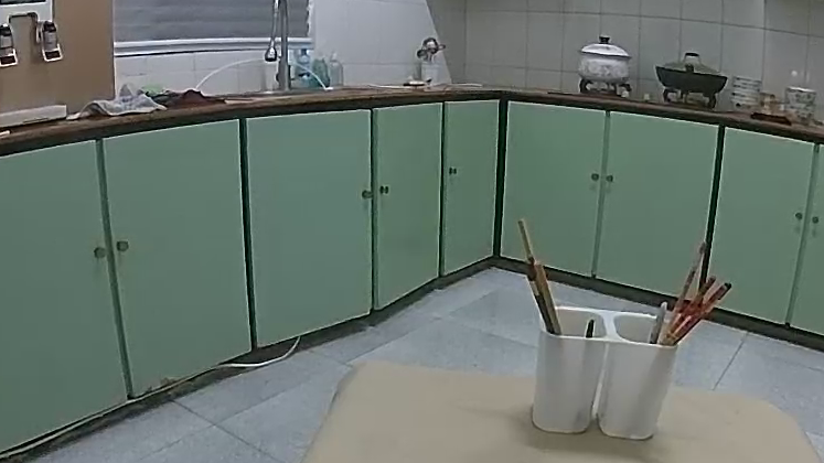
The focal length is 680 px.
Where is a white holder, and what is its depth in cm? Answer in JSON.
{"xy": [567, 368], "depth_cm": 69.0}
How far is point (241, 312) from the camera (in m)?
1.943
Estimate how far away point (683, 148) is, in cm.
230.2
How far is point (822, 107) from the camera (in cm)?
230.1
